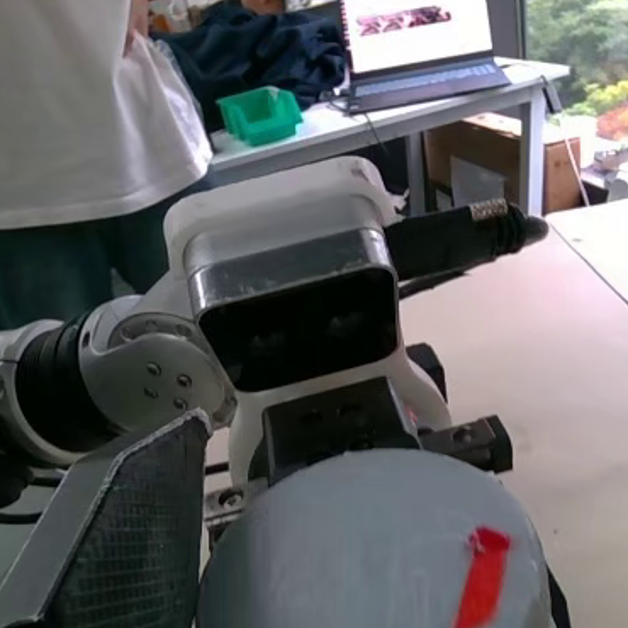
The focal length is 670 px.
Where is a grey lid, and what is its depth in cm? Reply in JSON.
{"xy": [330, 596], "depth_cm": 8.5}
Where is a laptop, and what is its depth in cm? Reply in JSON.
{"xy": [416, 33], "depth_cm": 141.4}
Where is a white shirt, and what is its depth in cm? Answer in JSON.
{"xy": [34, 126], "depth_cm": 91.5}
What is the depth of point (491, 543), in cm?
8.7
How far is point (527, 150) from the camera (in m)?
1.355
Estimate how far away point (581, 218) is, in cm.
63.2
